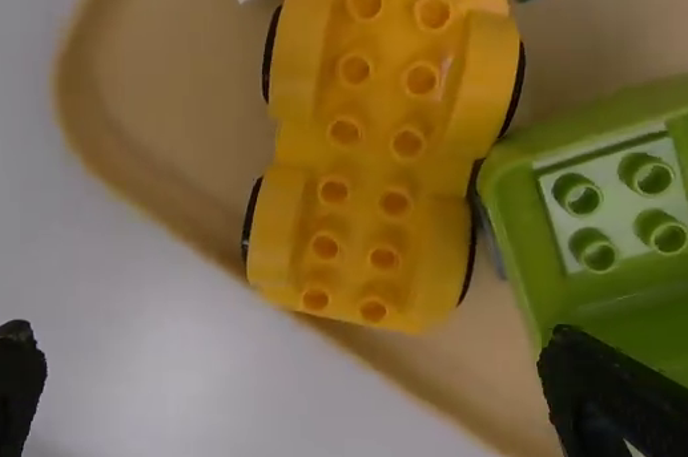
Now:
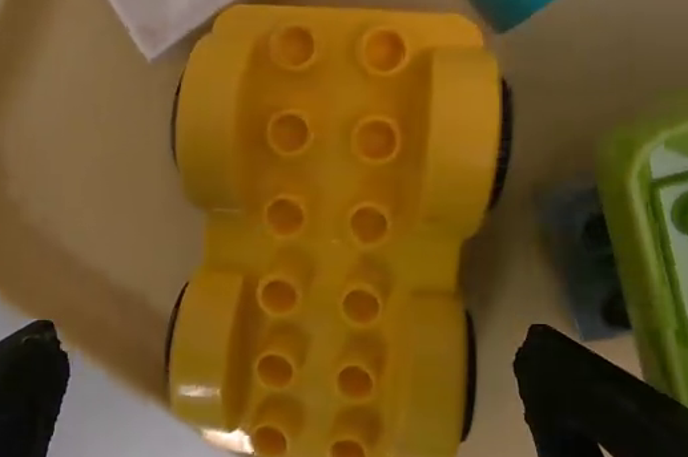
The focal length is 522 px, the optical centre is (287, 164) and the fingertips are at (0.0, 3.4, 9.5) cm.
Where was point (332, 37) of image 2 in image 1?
out of view
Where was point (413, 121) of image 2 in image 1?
[449, 69]
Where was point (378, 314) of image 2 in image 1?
[406, 211]
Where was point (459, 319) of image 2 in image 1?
[465, 219]
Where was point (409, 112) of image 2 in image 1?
[447, 62]
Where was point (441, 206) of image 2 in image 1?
[462, 134]
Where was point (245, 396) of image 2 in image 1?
[302, 265]
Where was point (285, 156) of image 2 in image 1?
[350, 87]
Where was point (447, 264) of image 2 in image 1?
[461, 178]
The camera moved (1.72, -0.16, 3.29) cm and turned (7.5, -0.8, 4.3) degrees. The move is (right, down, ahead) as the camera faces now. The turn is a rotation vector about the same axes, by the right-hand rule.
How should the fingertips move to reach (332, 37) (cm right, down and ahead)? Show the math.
Match in image 1: out of view, so can't triangulate
Depth ≈ 9.6 cm
Right of the camera = (x - centre x) · depth / focal length = (332 - 287) · 9.6 / 522 = 0.8 cm
Down from the camera = (y - centre y) · depth / focal length = (37 - 164) · 9.6 / 522 = -2.3 cm
Offset = (right, down, depth) - fingertips = (0.8, -2.3, 9.6) - (0.0, 3.4, 9.5) = (0.8, -5.7, 0.1) cm
Between the fingers? no
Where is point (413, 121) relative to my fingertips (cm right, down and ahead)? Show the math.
Match in image 1: (449, 69)
Lens distortion: small
Corrected for the turn = (449, 69) rotated by (-7.5, 0.8, -4.3) degrees = (449, 126)
Parallax in x = 449 - 413 = 36 px
Pixels from centre = 449 - 287 = 162 px
Depth = (focal length · move right - pixels from centre · move ahead) / parallax = (522 · 1.72 - 162 · 3.29) / 36 = (897.84 - 532.98) / 36 = 364.86 / 36 = 10.1 cm
Right of the camera = (x - centre x) · depth / focal length = (413 - 287) · 10.1 / 522 = 2.4 cm
Down from the camera = (y - centre y) · depth / focal length = (121 - 164) · 10.1 / 522 = -0.8 cm
Offset = (right, down, depth) - fingertips = (2.4, -0.8, 10.1) - (0.0, 3.4, 9.5) = (2.4, -4.2, 0.6) cm
Between the fingers? no
